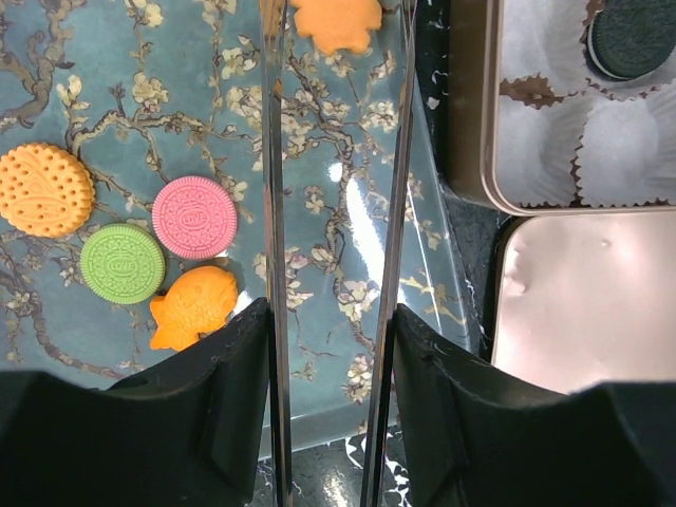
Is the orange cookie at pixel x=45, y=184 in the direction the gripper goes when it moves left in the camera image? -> Yes
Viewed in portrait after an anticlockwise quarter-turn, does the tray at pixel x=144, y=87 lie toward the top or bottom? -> Bottom
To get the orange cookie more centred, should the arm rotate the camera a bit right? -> No
